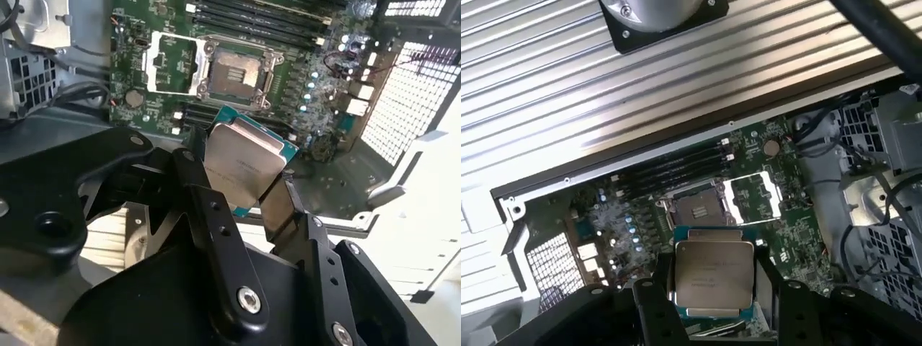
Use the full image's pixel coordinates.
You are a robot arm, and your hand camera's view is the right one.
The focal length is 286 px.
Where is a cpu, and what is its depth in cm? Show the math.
Position in the image: (713, 277)
Edges: (711, 228), (711, 317)
Size in the image = 317 − 228 = 89 px
Actual size ≈ 4.8 cm
Depth = focal length × actual size / size in the image = 286 × 4.8 / 89 = 15.4 cm
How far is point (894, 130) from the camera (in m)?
0.279
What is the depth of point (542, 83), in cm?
39.2
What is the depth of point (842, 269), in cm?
39.0
